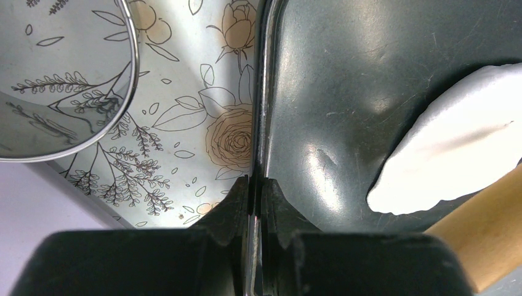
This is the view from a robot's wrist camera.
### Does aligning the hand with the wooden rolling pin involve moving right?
Yep

